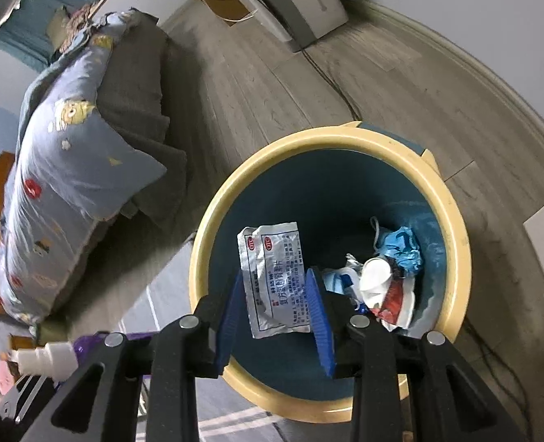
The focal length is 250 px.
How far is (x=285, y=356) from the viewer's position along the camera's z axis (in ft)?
0.869

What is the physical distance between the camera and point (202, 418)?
9.47 inches

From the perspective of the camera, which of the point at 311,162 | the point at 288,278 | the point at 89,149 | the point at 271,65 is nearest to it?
the point at 288,278

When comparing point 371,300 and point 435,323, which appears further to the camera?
point 371,300

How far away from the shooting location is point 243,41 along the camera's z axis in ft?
2.898

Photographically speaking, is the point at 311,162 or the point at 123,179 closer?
the point at 311,162

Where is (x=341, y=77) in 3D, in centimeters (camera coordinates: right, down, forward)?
(17.8, -36.9, 55.6)

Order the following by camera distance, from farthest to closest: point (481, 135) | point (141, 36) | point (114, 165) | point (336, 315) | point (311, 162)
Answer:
point (141, 36)
point (114, 165)
point (481, 135)
point (311, 162)
point (336, 315)

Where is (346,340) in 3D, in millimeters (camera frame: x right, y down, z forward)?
(24, 38, 72)

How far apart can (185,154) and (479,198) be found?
0.738 metres

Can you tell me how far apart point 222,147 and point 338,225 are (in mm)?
476

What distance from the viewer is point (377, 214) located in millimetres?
332

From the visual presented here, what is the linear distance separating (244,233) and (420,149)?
6.06 inches

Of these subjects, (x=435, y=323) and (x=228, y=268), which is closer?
(x=435, y=323)

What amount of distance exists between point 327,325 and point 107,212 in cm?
66.5

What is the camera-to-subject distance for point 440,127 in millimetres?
394

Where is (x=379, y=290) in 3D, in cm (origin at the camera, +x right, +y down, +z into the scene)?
(12.6, 8.2, 26.9)

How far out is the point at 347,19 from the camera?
595mm

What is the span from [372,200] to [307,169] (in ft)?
0.324

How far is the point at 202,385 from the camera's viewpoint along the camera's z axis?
0.254 m

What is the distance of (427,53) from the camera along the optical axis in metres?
0.429

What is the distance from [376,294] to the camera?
0.892 feet

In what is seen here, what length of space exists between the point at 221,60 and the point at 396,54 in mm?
744
